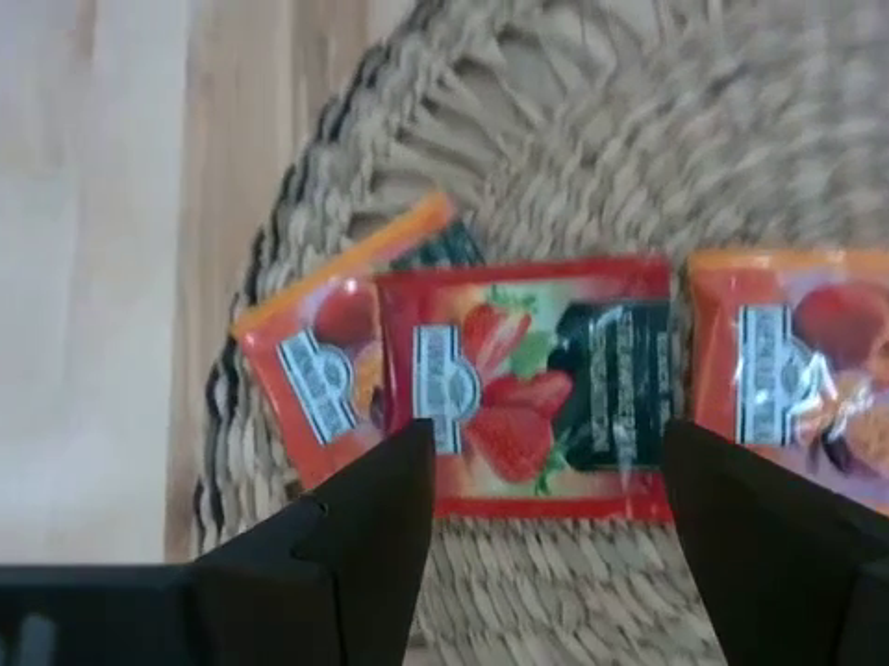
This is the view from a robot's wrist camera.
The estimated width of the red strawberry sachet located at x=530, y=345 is 72 mm.
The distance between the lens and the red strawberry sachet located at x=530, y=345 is 149 mm.
